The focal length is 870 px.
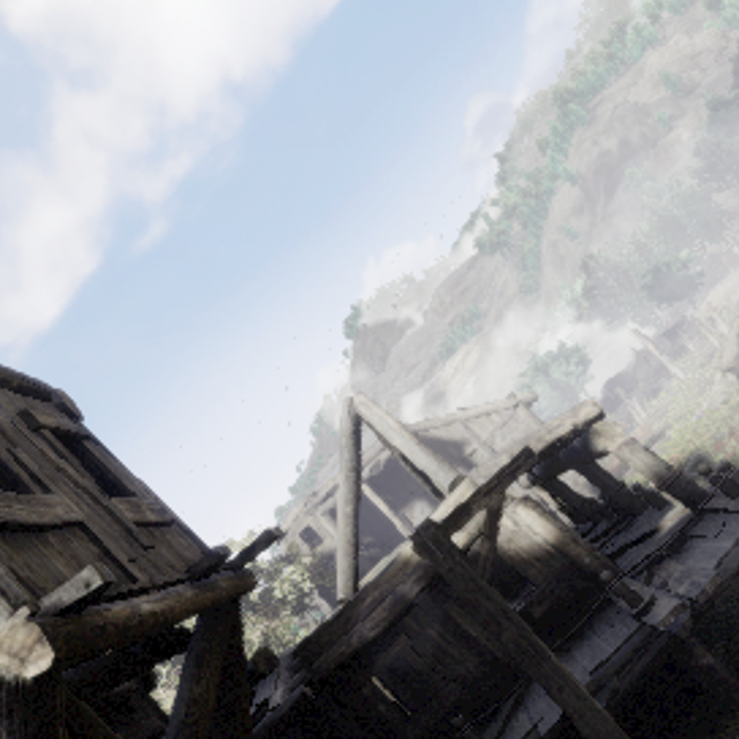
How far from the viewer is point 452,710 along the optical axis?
46.2ft

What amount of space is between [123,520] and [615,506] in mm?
15299

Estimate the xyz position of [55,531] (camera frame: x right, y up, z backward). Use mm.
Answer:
(-2237, -1171, -6030)

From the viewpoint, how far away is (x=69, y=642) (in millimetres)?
4471

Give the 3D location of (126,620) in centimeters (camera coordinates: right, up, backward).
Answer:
(-156, -163, -537)

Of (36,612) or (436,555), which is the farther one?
(436,555)

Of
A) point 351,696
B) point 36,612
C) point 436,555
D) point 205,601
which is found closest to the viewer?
point 36,612

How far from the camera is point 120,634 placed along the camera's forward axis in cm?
521

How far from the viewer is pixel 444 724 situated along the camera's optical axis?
14.0 metres

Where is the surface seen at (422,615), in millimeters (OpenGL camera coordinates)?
(897, -4253, -14459)

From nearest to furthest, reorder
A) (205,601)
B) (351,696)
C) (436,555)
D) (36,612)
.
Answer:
(36,612), (205,601), (436,555), (351,696)

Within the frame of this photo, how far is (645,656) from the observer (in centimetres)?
1177

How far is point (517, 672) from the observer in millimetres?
14047

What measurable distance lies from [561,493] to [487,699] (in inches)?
390

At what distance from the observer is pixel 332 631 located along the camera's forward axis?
14.5m

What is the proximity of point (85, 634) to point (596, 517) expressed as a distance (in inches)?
788

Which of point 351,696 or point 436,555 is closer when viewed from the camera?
point 436,555

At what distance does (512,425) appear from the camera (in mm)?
38945

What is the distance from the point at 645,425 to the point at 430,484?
136 ft

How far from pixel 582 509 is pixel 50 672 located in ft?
66.2

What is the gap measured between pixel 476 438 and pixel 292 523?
9.05m

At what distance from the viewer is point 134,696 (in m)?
10.8
